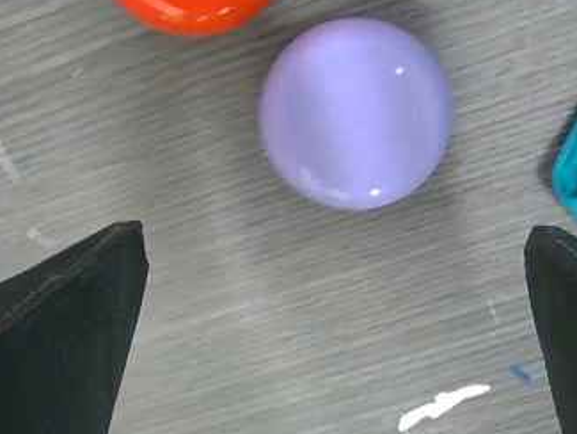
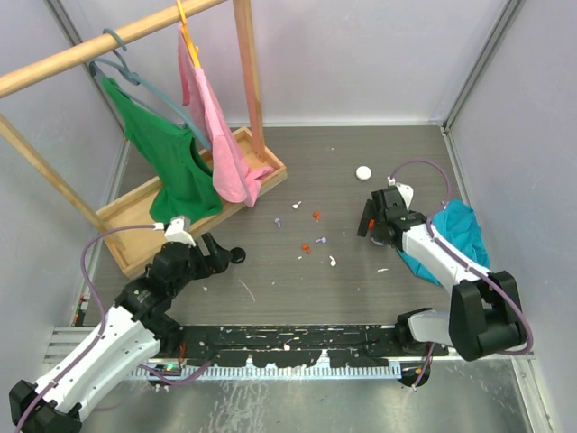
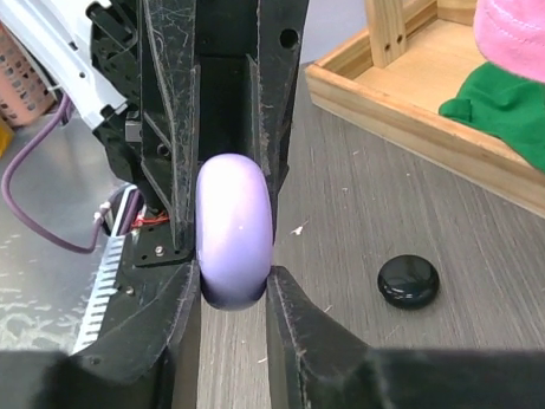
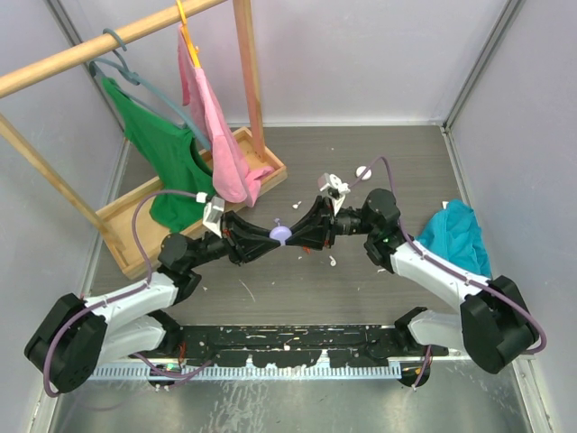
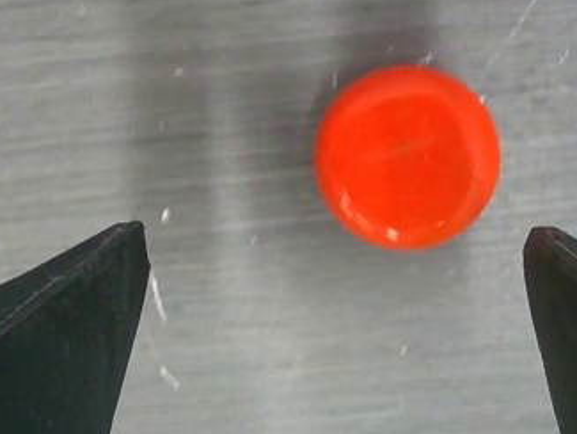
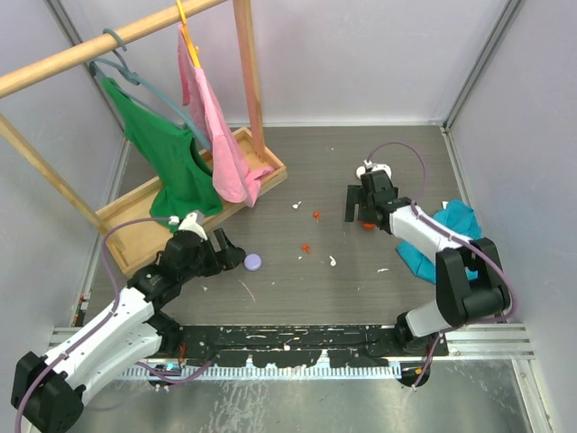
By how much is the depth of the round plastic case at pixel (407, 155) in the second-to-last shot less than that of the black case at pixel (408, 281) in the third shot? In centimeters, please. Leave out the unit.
19.7

